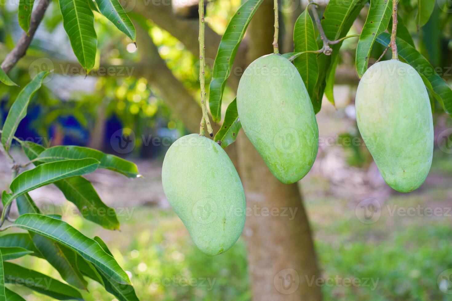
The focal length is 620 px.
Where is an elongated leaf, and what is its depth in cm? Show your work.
Position in the image: (73, 242)
Edge pixels: (20, 215), (130, 283)
Apparent size = √((130 − 20)² + (283 − 215)²) = 129 px
Actual size ≈ 15.6 cm
Depth = focal length × actual size ÷ apparent size = 620 × 15.6 ÷ 129 = 75.0 cm
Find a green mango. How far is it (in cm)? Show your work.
Position in the image: (396, 123)
Edge pixels: (384, 61), (409, 191)
Apparent size = √((409 − 384)² + (191 − 61)²) = 132 px
Actual size ≈ 13.2 cm
Depth = focal length × actual size ÷ apparent size = 620 × 13.2 ÷ 132 = 62.0 cm
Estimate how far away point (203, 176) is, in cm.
64.3
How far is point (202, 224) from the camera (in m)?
0.65
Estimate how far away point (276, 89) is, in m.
0.65
